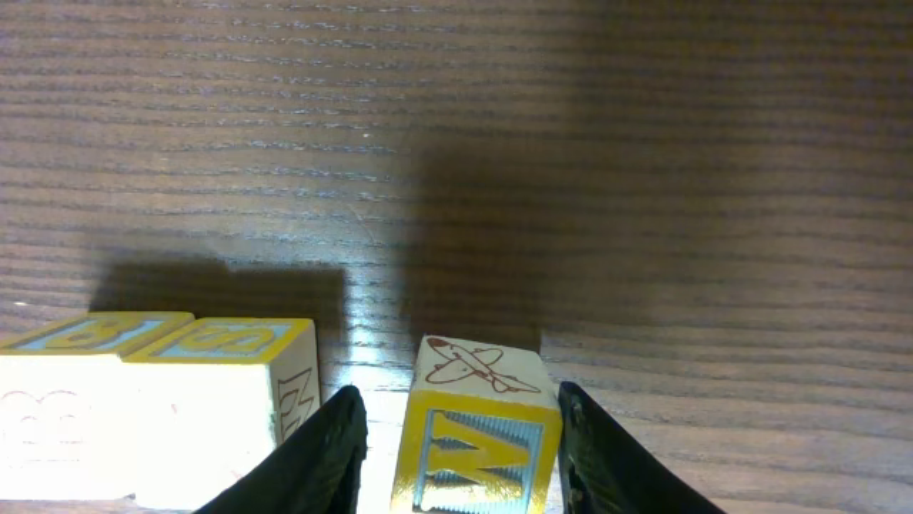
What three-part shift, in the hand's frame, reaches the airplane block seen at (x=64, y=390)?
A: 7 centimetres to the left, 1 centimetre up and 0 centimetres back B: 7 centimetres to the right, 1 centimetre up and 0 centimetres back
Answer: A
